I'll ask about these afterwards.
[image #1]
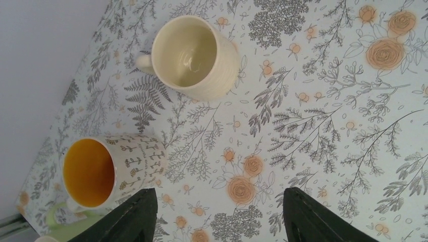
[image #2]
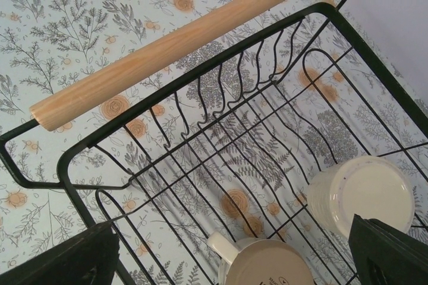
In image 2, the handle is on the left.
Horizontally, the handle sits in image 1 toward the left.
